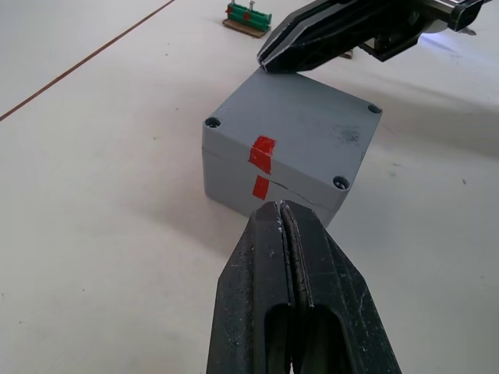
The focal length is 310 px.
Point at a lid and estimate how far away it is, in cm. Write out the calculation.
Position in the image: (299, 128)
Opposite edges: (226, 101), (361, 159)
Apparent size = sqrt((361 - 226)^2 + (159 - 101)^2) = 147 px
Real size ≈ 7.4 cm
Depth = focal length * real size / apparent size = 310 * 7.4 / 147 = 15.6 cm
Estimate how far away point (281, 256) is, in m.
0.067
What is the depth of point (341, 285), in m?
0.062
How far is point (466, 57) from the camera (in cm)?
34.7
